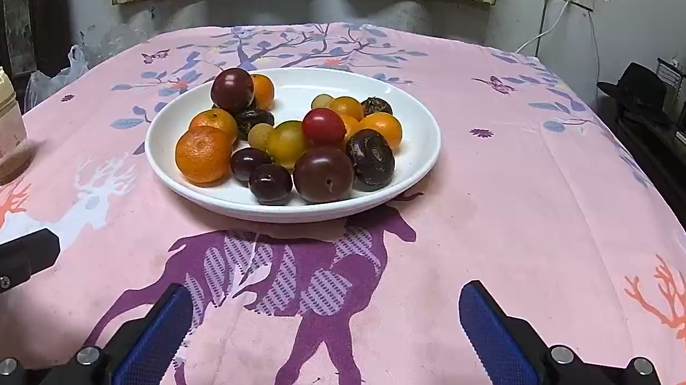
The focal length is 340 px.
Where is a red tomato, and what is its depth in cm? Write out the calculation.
Location: (323, 126)
Opposite edges: (302, 126), (345, 126)
Apparent size = 345 - 302 = 43 px
True size: about 3.0 cm
Depth = focal length * true size / apparent size = 340 * 3.0 / 43 = 23.7 cm
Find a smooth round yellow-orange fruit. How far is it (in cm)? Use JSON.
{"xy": [202, 153], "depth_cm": 22.9}
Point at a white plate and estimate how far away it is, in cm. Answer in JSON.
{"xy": [296, 85], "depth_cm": 38.0}
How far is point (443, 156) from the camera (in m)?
0.292
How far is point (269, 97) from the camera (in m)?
0.336
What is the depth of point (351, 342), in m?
0.160
